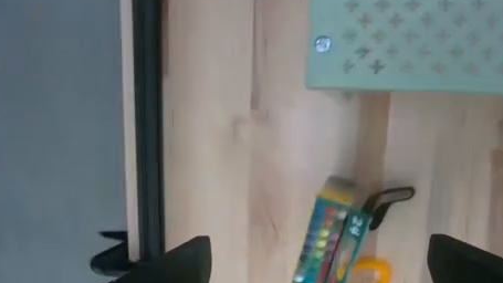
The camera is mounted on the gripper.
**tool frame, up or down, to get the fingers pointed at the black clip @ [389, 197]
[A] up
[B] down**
B

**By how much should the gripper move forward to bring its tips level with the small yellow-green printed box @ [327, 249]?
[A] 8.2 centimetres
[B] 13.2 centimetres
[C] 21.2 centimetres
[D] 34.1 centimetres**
B

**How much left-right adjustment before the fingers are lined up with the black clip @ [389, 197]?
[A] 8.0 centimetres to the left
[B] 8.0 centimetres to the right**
B

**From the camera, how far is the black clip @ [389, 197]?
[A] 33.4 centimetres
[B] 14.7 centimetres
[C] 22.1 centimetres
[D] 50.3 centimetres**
A

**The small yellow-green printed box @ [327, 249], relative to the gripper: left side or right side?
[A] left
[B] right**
B

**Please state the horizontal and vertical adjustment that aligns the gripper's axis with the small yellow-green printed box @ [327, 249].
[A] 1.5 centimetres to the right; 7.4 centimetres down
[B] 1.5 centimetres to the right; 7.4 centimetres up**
A

